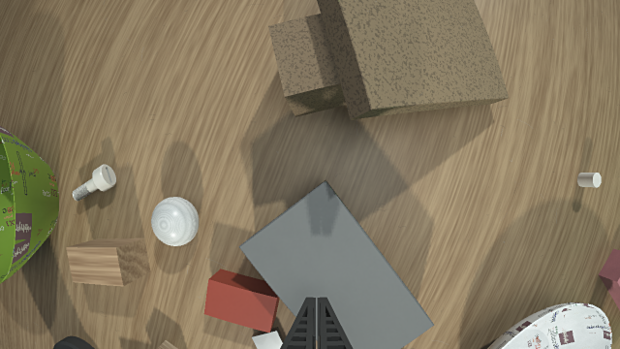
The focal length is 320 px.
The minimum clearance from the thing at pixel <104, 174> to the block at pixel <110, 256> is 4.1 cm.
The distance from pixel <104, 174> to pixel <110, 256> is 7.6 cm.
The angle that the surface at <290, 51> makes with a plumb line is 90 deg.
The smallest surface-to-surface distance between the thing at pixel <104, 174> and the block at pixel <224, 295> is 12.5 cm.
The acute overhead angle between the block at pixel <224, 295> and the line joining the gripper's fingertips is 12 deg.
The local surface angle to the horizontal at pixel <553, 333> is 37 deg.
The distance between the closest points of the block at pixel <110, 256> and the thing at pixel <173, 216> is 2.9 cm.
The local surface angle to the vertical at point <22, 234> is 14 deg.
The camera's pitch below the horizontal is 87 deg.
